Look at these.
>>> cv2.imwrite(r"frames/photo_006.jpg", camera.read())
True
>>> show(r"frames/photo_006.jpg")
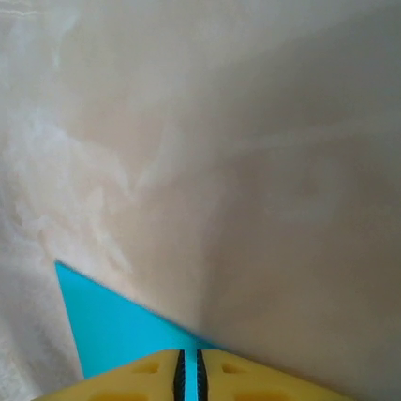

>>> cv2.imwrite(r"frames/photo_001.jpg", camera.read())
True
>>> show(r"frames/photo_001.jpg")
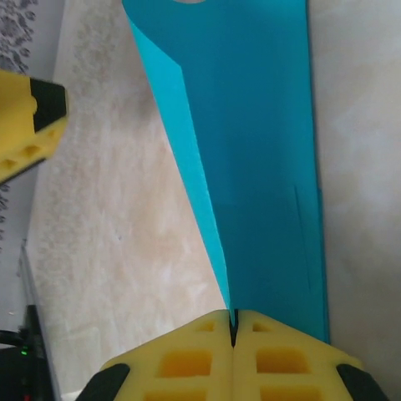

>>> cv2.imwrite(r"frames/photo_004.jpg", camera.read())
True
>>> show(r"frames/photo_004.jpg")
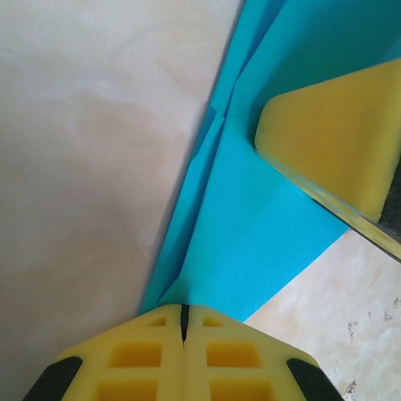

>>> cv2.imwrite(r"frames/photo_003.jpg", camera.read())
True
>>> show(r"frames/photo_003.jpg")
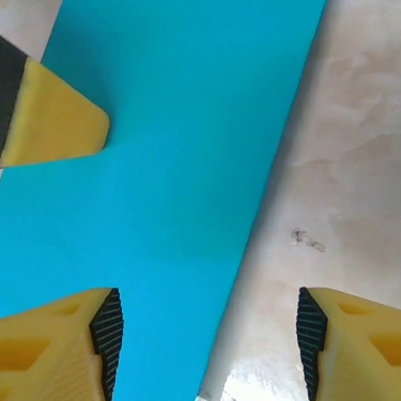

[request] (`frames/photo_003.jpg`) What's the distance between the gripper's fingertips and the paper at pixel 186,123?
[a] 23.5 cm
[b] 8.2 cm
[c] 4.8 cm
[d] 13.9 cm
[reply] b
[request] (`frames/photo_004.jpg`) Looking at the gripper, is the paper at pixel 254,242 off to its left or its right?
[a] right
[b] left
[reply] a
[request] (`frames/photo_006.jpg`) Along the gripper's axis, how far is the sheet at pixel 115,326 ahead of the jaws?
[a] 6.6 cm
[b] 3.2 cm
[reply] b
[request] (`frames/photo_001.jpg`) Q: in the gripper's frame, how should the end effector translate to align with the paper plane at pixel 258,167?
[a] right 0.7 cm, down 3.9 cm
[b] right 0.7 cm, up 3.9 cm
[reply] b
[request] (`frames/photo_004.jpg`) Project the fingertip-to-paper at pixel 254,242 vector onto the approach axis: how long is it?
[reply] 2.1 cm
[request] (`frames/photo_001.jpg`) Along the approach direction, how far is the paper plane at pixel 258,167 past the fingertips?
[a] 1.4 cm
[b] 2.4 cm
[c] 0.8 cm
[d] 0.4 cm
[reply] b
